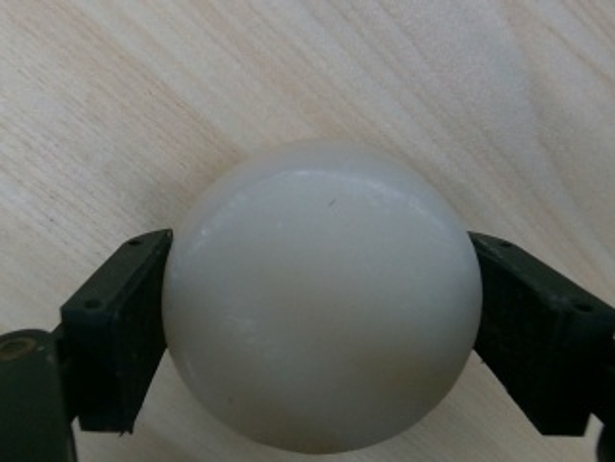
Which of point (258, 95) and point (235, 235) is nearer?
point (235, 235)

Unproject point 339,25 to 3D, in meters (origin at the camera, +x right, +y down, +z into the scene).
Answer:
(0.008, -0.050, 0.103)

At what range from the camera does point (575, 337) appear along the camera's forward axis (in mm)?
71

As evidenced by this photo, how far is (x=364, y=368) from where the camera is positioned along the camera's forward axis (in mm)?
79

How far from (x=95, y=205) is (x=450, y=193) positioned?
0.315ft

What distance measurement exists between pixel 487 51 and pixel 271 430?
0.103m

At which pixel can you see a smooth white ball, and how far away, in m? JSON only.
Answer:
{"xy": [321, 299], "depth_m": 0.076}

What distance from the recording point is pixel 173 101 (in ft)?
0.339

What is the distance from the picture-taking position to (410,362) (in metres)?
0.080

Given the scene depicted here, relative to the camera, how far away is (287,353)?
0.257 ft

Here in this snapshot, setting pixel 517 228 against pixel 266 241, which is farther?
pixel 517 228

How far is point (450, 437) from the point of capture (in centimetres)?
13.6

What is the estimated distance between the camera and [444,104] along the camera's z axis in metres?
0.110

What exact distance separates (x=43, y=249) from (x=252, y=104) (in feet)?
0.228

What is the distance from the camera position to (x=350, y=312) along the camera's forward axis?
0.251 ft

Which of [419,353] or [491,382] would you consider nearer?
[419,353]

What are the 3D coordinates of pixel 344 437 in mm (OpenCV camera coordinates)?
(7, 41, 84)
